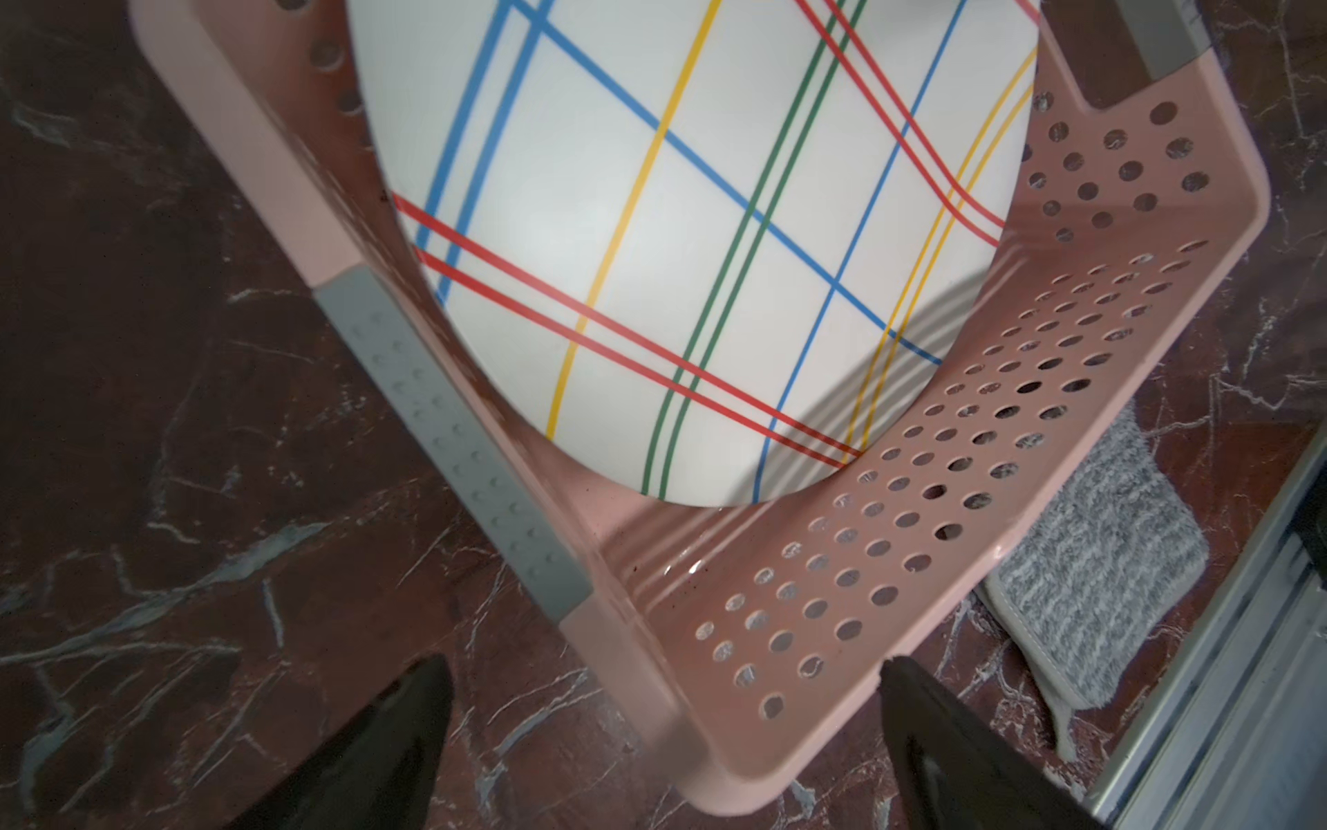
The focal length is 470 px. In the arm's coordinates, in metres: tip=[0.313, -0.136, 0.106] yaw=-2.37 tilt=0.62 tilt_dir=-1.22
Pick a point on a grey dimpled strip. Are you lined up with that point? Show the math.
Grey dimpled strip: at (361, 309)
Spot straight below the gripper: (648, 654)
Error right in the picture ≈ -0.060 m
Error up in the picture ≈ 0.070 m
Picture right, in the arm's axes = (cos(yaw), sin(yaw)) = (cos(-2.37), sin(-2.37)) = (-0.717, -0.697)
Picture up, in the arm's axes = (-sin(yaw), cos(yaw)) = (0.697, -0.717)
Move = error right × picture right + error up × picture up = -0.060 × (-0.717, -0.697) + 0.070 × (0.697, -0.717) = (0.092, -0.008) m
New position = tip + move = (0.313, -0.136) + (0.092, -0.008) = (0.405, -0.144) m
Distance to move = √(0.092² + (-0.008)²) = 0.092 m
Lined up (within 0.02 m)? 0.092 ≥ 0.02, so no
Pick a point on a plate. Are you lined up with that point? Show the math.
Plate: at (702, 263)
Spot straight below the gripper: (648, 654)
Error right in the picture ≈ 0.028 m
Error up in the picture ≈ 0.102 m
Picture right, in the arm's axes = (cos(yaw), sin(yaw)) = (cos(-2.37), sin(-2.37)) = (-0.717, -0.697)
Picture up, in the arm's axes = (-sin(yaw), cos(yaw)) = (0.697, -0.717)
Move = error right × picture right + error up × picture up = 0.028 × (-0.717, -0.697) + 0.102 × (0.697, -0.717) = (0.051, -0.093) m
New position = tip + move = (0.313, -0.136) + (0.051, -0.093) = (0.364, -0.229) m
Distance to move = √(0.051² + (-0.093)²) = 0.106 m
Lined up (within 0.02 m)? 0.106 ≥ 0.02, so no
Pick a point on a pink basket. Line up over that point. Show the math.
Pink basket: at (735, 620)
Spot straight below the gripper: (648, 654)
Error right in the picture ≈ 0.045 m
Error up in the picture ≈ -0.014 m, ignoring height (the point only appears above the landing spot because of the viewpoint)
Picture right, in the arm's axes = (cos(yaw), sin(yaw)) = (cos(-2.37), sin(-2.37)) = (-0.717, -0.697)
Picture up, in the arm's axes = (-sin(yaw), cos(yaw)) = (0.697, -0.717)
Move = error right × picture right + error up × picture up = 0.045 × (-0.717, -0.697) + (-0.014) × (0.697, -0.717) = (-0.042, -0.021) m
New position = tip + move = (0.313, -0.136) + (-0.042, -0.021) = (0.271, -0.157) m
Distance to move = √((-0.042)² + (-0.021)²) = 0.047 m
Lined up before the move (within 0.02 m)? 0.047 ≥ 0.02, so no
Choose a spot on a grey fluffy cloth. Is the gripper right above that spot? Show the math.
Grey fluffy cloth: at (1108, 560)
Spot straight below the gripper: (648, 654)
Error right in the picture ≈ 0.258 m
Error up in the picture ≈ -0.008 m, ignoring height (the point only appears above the landing spot because of the viewpoint)
Picture right, in the arm's axes = (cos(yaw), sin(yaw)) = (cos(-2.37), sin(-2.37)) = (-0.717, -0.697)
Picture up, in the arm's axes = (-sin(yaw), cos(yaw)) = (0.697, -0.717)
Move = error right × picture right + error up × picture up = 0.258 × (-0.717, -0.697) + (-0.008) × (0.697, -0.717) = (-0.191, -0.174) m
New position = tip + move = (0.313, -0.136) + (-0.191, -0.174) = (0.122, -0.310) m
Distance to move = √((-0.191)² + (-0.174)²) = 0.258 m
Lined up (within 0.02 m)? 0.258 ≥ 0.02, so no
